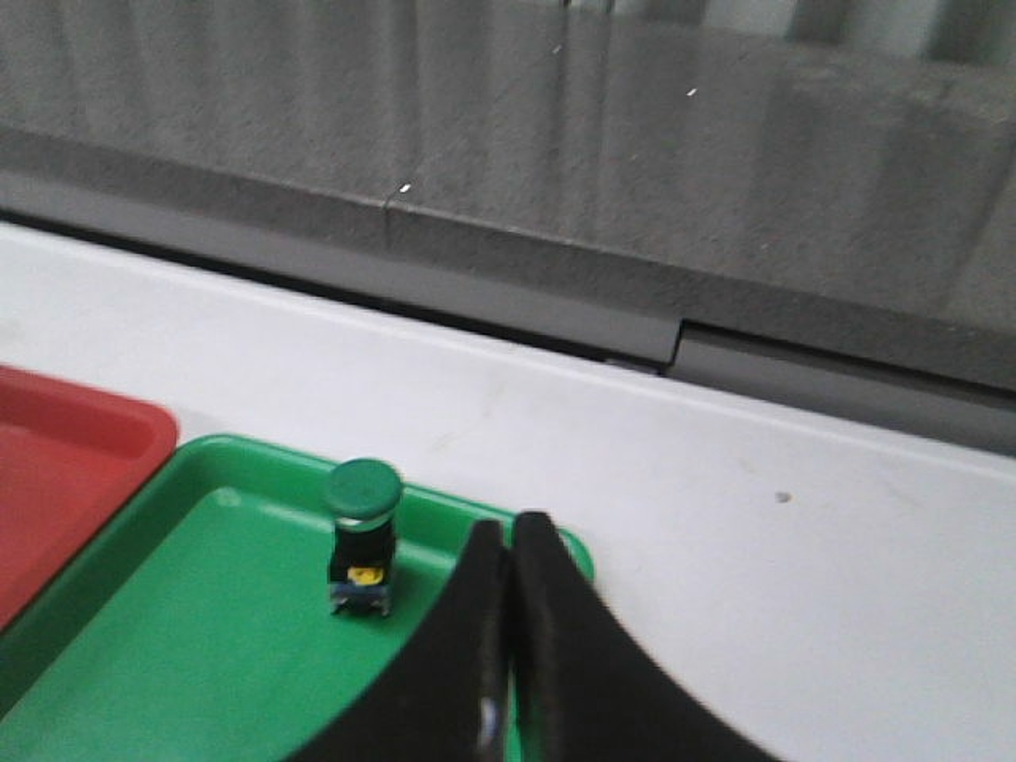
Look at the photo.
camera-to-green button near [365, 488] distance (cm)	37
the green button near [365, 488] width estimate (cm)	3
